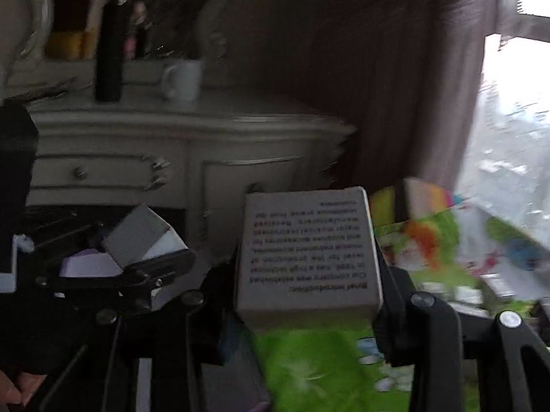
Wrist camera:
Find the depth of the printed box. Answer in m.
0.085
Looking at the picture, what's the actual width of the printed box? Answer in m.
0.041
